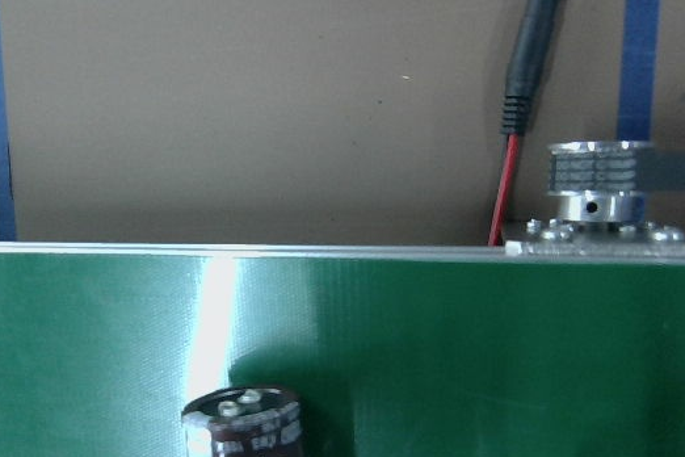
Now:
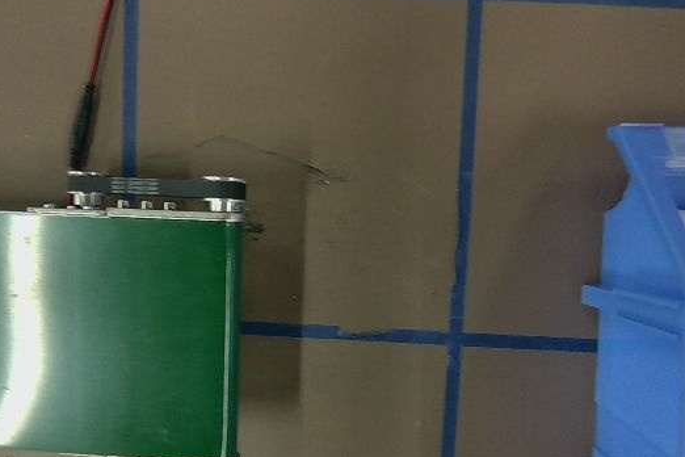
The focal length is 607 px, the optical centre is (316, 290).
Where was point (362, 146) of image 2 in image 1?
out of view
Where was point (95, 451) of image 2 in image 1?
out of view
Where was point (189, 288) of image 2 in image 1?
out of view
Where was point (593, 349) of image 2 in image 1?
out of view
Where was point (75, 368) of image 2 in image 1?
out of view
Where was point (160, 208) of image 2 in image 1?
out of view
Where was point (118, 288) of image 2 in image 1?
out of view
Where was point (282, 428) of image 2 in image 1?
out of view
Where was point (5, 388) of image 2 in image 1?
out of view
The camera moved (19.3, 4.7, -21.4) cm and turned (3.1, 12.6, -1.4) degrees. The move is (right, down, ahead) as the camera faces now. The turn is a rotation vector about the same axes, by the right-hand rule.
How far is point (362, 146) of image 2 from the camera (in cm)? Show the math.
In image 1: out of view, so can't triangulate
Depth ~ 42.7 cm
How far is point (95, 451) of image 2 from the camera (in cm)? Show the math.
In image 1: out of view, so can't triangulate
Depth ~ 39.0 cm
